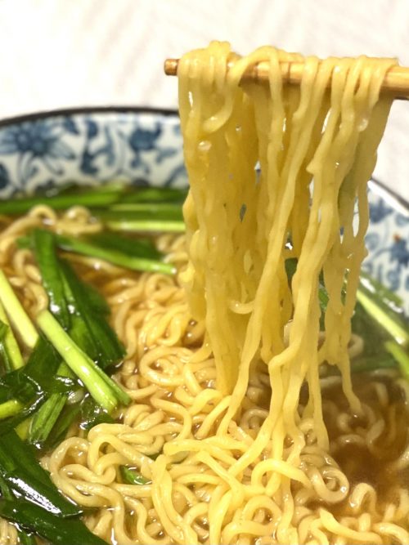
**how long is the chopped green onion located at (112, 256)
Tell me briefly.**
About 1.8in, I think.

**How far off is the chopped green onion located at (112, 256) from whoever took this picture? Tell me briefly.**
Roughly 14.0in.

